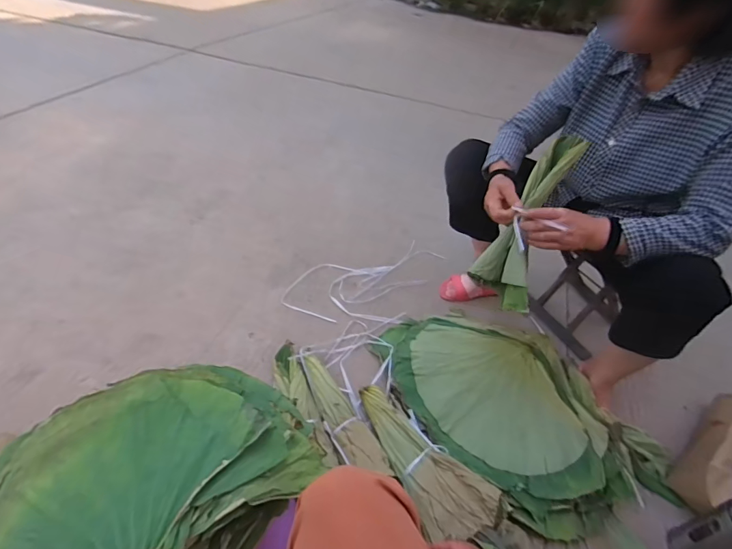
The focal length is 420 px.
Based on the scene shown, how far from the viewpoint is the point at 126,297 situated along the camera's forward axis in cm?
132.3

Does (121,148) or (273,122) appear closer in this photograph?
(121,148)

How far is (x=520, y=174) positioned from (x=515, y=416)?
2.033 ft

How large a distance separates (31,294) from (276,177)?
3.686 ft

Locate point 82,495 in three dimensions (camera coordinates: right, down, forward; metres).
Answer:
(-0.434, 0.338, 0.643)

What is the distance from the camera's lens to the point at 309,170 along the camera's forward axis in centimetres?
221.1

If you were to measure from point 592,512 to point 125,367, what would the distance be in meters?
1.199

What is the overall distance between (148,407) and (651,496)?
115.6 cm

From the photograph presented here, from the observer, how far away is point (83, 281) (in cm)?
137.4

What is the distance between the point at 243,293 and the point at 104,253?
1.782ft

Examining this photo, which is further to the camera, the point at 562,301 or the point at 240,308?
the point at 562,301

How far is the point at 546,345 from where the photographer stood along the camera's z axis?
4.095ft

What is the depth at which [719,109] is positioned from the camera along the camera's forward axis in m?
0.771

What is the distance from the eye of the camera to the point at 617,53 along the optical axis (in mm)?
897

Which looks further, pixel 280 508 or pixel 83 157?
pixel 83 157

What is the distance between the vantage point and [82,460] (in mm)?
682

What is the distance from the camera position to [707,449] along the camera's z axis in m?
1.029

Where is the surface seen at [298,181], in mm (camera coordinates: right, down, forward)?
(-334, -458, 2072)

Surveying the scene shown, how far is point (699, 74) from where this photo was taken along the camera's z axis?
79.2cm

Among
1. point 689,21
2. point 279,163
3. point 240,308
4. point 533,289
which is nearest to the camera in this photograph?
point 689,21

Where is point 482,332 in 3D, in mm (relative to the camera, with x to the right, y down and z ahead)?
(348, 175, 1247)

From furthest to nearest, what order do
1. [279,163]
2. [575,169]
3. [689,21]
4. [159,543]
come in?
1. [279,163]
2. [575,169]
3. [689,21]
4. [159,543]

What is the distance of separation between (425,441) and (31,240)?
149.8 centimetres
